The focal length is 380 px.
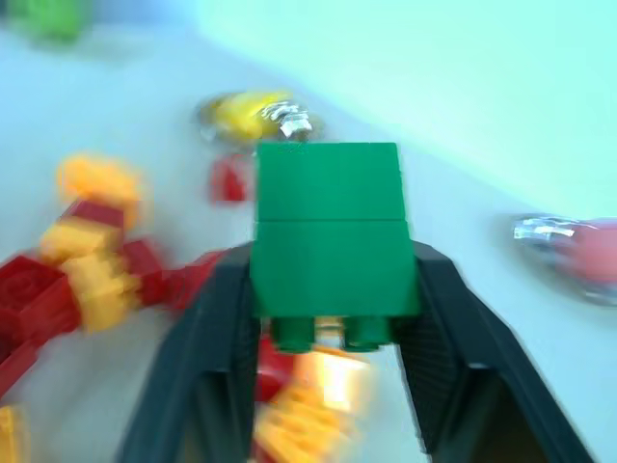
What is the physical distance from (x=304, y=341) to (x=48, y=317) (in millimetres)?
158

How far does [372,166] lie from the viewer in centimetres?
8.4

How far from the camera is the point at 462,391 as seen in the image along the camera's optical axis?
0.203 ft

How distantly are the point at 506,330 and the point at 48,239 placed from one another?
22.4 cm

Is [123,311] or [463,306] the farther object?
[123,311]

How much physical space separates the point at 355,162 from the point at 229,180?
0.795 ft

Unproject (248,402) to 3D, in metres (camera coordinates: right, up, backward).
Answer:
(-0.010, -0.031, -0.069)

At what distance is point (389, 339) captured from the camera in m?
0.076

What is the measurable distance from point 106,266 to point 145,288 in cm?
2.4

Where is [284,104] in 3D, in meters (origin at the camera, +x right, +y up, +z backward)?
(-0.021, 0.148, -0.446)

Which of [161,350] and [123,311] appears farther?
[123,311]

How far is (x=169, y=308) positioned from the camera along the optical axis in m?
0.219

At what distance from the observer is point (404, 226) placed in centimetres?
7.8

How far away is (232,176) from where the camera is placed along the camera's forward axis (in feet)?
1.037

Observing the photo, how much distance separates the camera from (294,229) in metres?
0.078

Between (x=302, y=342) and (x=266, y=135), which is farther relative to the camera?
(x=266, y=135)

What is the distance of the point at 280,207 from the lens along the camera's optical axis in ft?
0.262

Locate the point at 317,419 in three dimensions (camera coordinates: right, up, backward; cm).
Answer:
(0.7, -8.7, -17.5)

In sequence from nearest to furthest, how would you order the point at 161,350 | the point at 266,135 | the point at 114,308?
the point at 161,350 → the point at 114,308 → the point at 266,135

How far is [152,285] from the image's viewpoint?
21.3cm

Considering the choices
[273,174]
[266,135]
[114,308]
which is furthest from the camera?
[266,135]

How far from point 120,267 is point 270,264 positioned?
0.548ft

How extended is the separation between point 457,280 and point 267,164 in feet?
0.151
